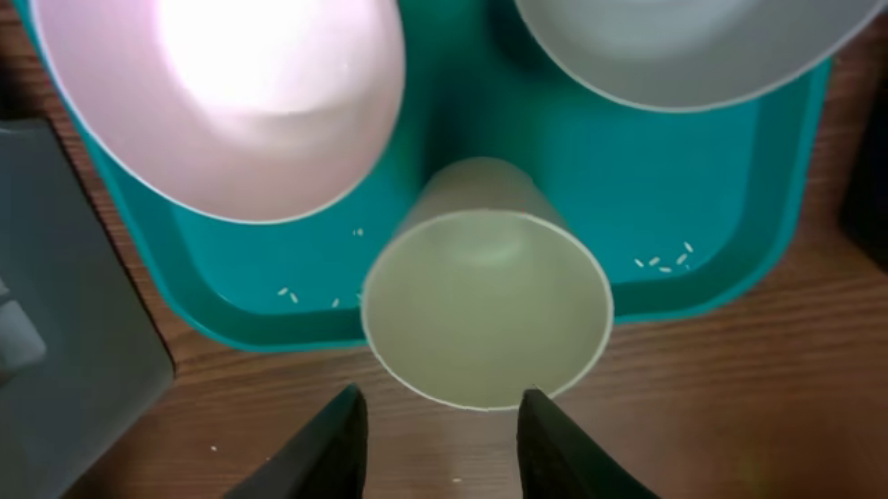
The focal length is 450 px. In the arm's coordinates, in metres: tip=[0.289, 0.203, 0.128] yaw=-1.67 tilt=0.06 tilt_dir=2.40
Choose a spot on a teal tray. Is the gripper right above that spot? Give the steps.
Teal tray: pixel (658, 180)
Going straight down, the gripper lands at: (451, 194)
Gap right in the image: about 0.094 m
Gap up in the image: about 0.009 m
Image right, in the arm's axes = (cos(yaw), sin(yaw)) = (cos(-1.67), sin(-1.67)) = (-0.099, -0.995)
Image up, in the arm's axes = (-sin(yaw), cos(yaw)) = (0.995, -0.099)
Move = gap right * image right + gap up * image up = 0.094 * (-0.099, -0.995) + 0.009 * (0.995, -0.099) = (0.000, -0.094) m
Goal = tip + move = (0.289, 0.203) + (0.000, -0.094) = (0.289, 0.109) m
Distance to move = sqrt(0.000^2 + (-0.094)^2) = 0.094 m
Lined up (within 0.02 m)? 0.094 >= 0.02, so no
